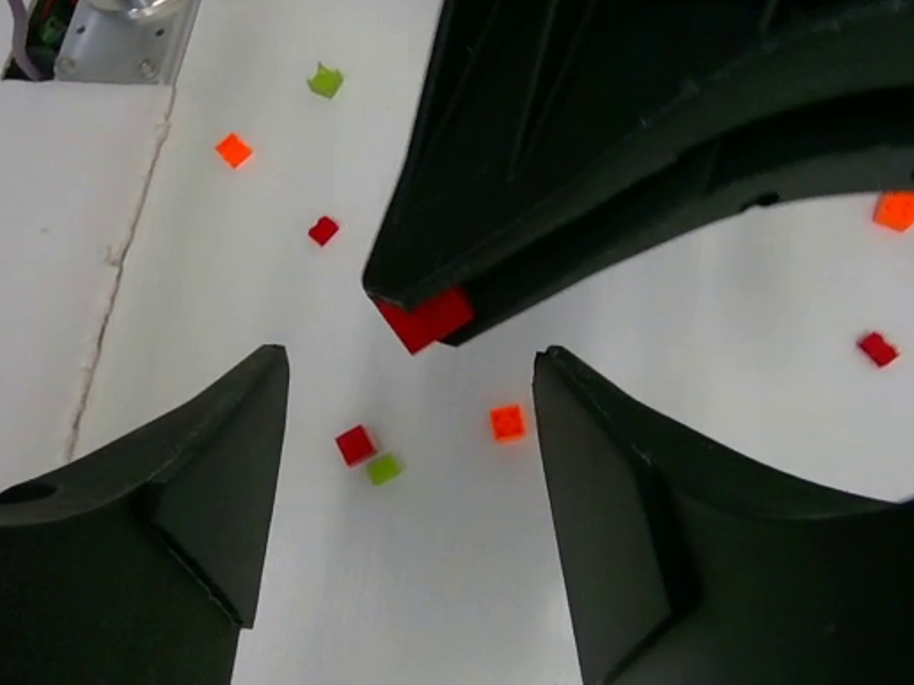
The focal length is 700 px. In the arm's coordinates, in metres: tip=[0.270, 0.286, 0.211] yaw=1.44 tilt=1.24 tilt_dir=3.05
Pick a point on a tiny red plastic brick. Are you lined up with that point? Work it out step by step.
Tiny red plastic brick: at (355, 444)
Spot straight below the gripper: (462, 472)
Offset right in the image ~ -0.055 m
Offset up in the image ~ 0.014 m
Image right, in the arm's axes = (cos(yaw), sin(yaw)) = (cos(1.44), sin(1.44)) = (0.130, 0.991)
Image up, in the arm's axes = (-sin(yaw), cos(yaw)) = (-0.991, 0.130)
Move = offset right * image right + offset up * image up = -0.055 * (0.130, 0.991) + 0.014 * (-0.991, 0.130) = (-0.021, -0.053) m
Goal = tip + move = (0.270, 0.286) + (-0.021, -0.053) = (0.249, 0.233) m
Length of the move = sqrt((-0.021)**2 + (-0.053)**2) = 0.057 m
Lined up (within 0.02 m)? 0.057 >= 0.02, so no
